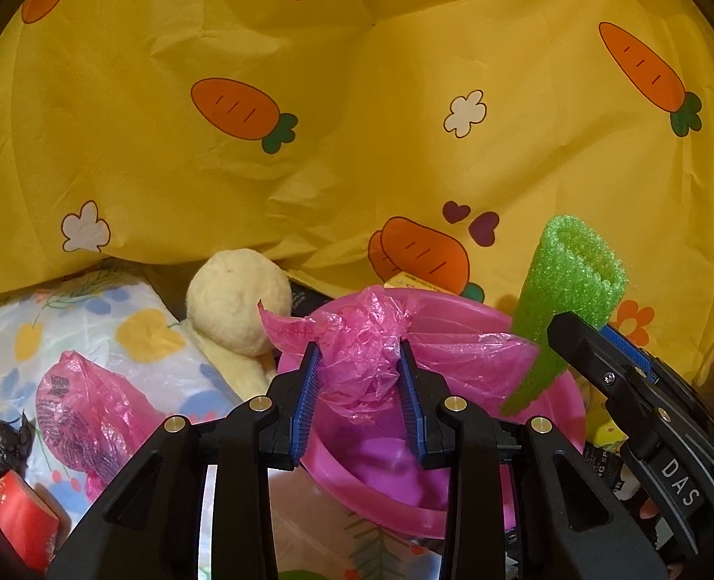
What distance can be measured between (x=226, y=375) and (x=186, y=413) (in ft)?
0.404

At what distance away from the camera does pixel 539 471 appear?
4.7 cm

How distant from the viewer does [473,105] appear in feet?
0.930

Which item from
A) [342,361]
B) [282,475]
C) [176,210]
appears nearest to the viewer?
[342,361]

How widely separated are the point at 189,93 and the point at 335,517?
46.6cm

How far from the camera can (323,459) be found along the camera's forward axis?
0.129 m

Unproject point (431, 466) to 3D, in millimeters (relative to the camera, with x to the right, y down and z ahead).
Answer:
(20, 47, 65)

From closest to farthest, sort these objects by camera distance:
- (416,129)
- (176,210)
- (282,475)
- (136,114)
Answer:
(282,475), (136,114), (176,210), (416,129)

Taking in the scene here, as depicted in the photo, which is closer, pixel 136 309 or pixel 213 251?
pixel 136 309

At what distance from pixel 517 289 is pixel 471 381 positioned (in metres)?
0.295

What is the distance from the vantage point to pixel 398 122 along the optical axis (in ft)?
1.170

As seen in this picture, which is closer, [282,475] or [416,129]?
[282,475]

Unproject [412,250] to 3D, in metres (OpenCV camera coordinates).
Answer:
(0.080, -0.057, 0.415)

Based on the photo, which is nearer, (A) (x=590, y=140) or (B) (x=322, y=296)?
(A) (x=590, y=140)

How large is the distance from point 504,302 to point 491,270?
0.165 ft

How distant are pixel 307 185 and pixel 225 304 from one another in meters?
0.240

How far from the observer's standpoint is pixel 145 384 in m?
0.199

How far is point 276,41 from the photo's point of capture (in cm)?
26.9

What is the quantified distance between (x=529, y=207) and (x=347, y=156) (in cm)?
27.9

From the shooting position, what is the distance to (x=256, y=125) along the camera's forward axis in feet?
1.126

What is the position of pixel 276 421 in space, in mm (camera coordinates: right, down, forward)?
(-23, 37, 74)

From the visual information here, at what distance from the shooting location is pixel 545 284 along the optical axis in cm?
10.6

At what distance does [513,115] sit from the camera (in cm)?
26.0
